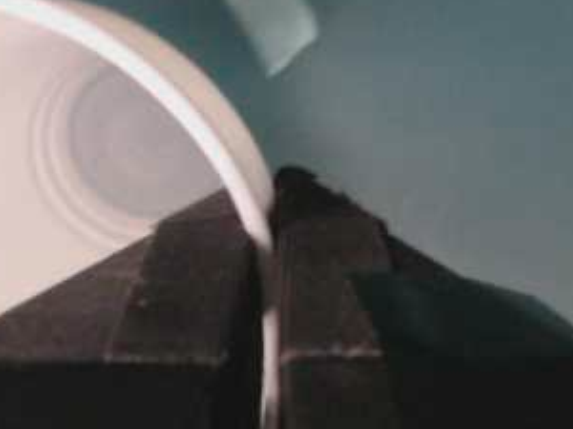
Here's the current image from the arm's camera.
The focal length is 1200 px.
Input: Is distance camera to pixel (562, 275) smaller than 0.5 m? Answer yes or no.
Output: yes
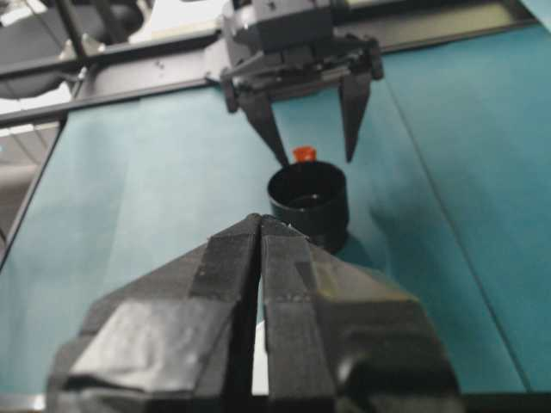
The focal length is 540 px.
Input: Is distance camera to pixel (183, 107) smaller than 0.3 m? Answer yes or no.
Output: no
